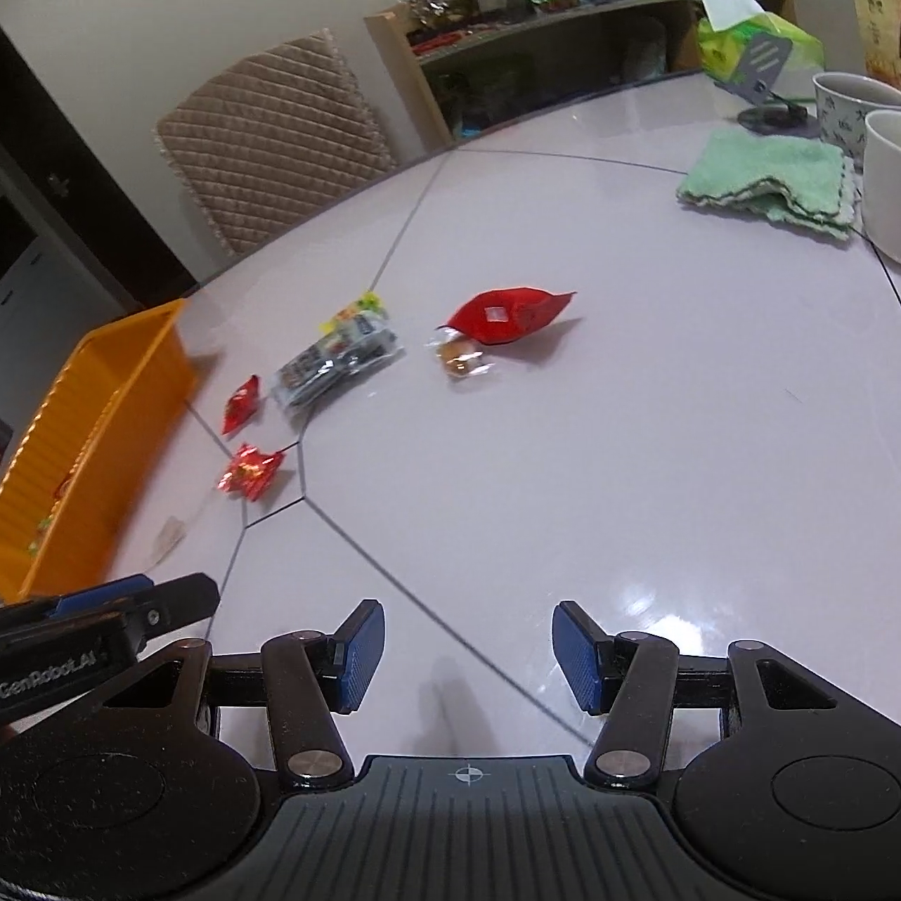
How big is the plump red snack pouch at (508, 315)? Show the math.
True size ≈ 6.6 cm
Endpoints: (446, 324), (564, 307)
Apparent size = √((564 - 446)² + (324 - 307)²) = 119 px
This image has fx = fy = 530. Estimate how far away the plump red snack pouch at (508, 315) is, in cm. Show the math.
Distance from the camera = focal length · true size / apparent size = 530 · 6.6 / 119 = 29.4 cm
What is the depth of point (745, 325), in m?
0.245
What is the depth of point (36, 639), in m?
0.110
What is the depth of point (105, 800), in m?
0.041
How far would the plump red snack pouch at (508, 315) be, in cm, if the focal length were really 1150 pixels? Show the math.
Distance from the camera = focal length · true size / apparent size = 1150 · 6.6 / 119 = 63.8 cm
